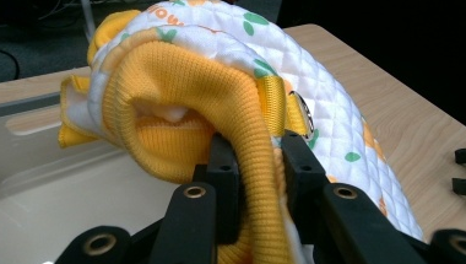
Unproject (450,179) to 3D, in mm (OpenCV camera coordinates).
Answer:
(308, 68, 378)

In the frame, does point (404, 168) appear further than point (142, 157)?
Yes

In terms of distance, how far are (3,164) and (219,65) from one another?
10.80 inches

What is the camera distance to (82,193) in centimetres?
26.9

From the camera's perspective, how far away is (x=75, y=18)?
1578 mm

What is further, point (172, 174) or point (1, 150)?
point (1, 150)

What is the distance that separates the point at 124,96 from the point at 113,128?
1.5 centimetres

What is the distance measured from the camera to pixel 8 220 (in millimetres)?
240

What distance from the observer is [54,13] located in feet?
4.985

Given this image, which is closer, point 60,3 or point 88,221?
point 88,221

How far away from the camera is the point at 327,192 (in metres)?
0.070

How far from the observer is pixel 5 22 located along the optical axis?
1373mm

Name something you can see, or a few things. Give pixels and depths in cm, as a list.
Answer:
- beige tray [59, 195]: 26.2 cm

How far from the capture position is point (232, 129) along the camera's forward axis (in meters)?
0.087

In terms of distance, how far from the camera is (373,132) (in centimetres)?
41.7

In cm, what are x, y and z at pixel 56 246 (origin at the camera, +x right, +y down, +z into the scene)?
(-15.9, 10.3, 23.4)

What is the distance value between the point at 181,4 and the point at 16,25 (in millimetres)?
1777

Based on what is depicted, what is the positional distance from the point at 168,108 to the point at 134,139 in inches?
0.62
